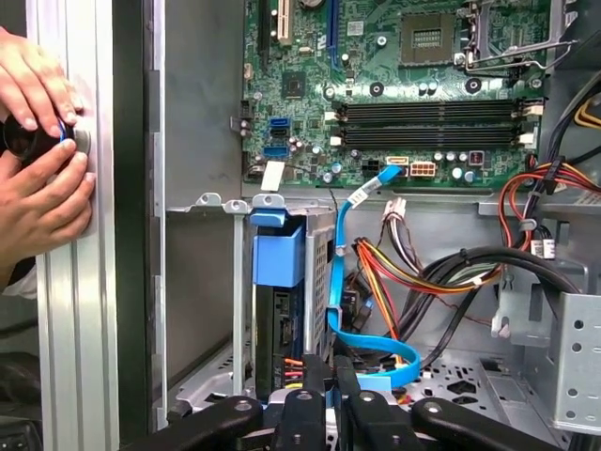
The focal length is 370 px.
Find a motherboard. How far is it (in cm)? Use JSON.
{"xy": [360, 86], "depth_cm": 31.2}
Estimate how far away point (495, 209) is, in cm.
29.6
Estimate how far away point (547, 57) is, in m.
0.265
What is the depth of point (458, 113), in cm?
28.9
